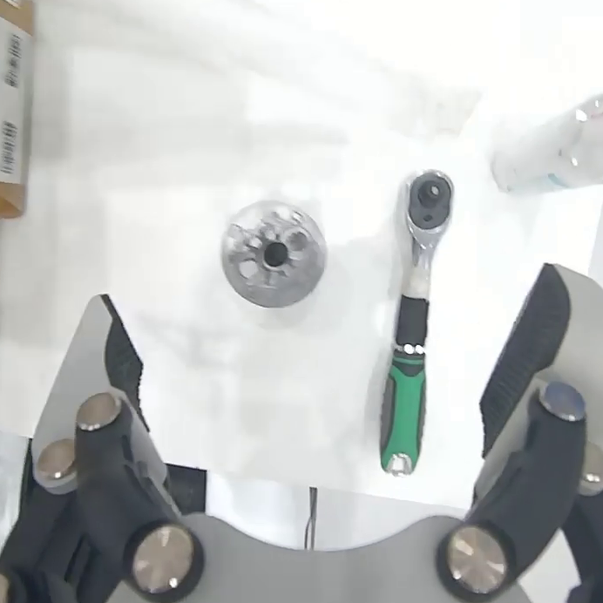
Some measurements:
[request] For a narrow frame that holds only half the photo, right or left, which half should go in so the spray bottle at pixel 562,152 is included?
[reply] Right
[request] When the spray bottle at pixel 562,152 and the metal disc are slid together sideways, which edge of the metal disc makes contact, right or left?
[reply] Right
